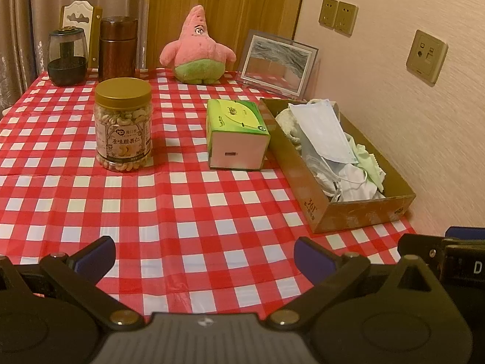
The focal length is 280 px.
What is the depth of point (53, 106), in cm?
60.9
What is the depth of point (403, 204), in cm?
39.6
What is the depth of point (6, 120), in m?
0.53
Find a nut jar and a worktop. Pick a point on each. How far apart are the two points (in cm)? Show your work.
Nut jar: at (123, 124), depth ≈ 40.9 cm
Worktop: at (176, 204), depth ≈ 41.5 cm
Gap in the image plane ≈ 14.8 cm
Depth gap = 41.5 - 40.9 = 0.6 cm
Straight-line distance = √(gap in the image plane² + depth gap²) = √(14.8² + 0.6²) = 14.8 cm
